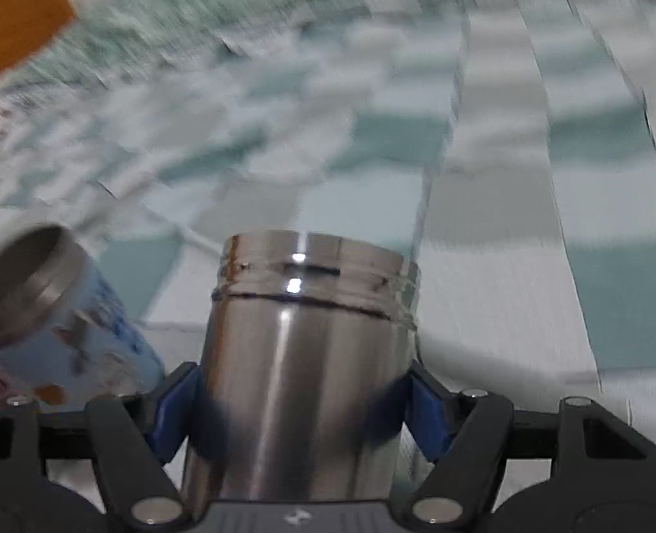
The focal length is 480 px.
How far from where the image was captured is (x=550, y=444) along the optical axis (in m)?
0.083

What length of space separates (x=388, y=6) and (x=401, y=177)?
572 millimetres

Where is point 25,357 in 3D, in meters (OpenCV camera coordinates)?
(-0.140, 0.043, 0.188)

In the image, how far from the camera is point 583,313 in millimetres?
236

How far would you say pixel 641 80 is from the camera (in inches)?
15.81

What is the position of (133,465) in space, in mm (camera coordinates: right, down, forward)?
(-30, 32, 66)

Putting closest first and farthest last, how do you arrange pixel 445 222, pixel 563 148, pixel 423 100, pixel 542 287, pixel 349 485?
pixel 349 485
pixel 542 287
pixel 445 222
pixel 563 148
pixel 423 100

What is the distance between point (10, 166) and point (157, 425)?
91.6 cm

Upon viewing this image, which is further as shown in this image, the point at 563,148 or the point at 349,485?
the point at 563,148

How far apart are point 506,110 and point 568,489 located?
438 millimetres

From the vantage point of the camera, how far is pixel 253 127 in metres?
0.528

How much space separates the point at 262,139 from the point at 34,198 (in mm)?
371

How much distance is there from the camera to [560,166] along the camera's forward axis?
342 mm

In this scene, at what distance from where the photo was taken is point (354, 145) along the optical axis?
1.452 feet

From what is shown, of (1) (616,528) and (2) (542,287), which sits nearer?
(1) (616,528)

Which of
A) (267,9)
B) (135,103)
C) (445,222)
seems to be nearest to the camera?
(445,222)

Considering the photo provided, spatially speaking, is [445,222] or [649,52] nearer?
[445,222]

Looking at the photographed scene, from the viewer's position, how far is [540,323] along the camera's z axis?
9.47 inches

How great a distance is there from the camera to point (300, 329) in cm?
10.8

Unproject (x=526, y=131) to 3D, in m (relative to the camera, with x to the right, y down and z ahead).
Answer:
(0.178, -0.119, 0.388)

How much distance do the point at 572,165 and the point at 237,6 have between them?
2.943ft

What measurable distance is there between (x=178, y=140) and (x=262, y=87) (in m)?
0.160

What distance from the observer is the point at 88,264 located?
0.216 meters
